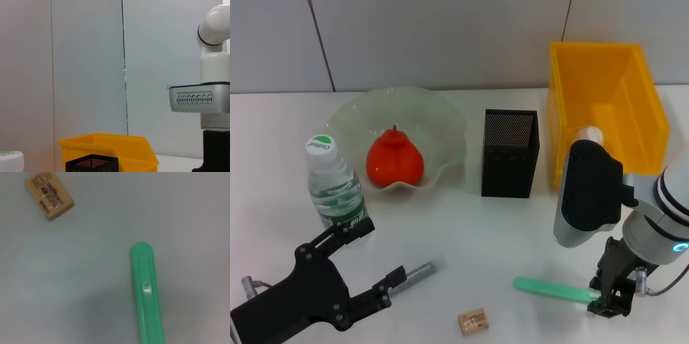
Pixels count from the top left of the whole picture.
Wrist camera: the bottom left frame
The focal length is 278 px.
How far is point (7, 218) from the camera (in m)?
0.206
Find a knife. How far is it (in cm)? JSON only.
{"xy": [149, 305], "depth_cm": 19.2}
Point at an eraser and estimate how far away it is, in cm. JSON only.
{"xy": [49, 193], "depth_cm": 19.9}
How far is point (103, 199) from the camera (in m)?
0.209
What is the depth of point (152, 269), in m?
0.197
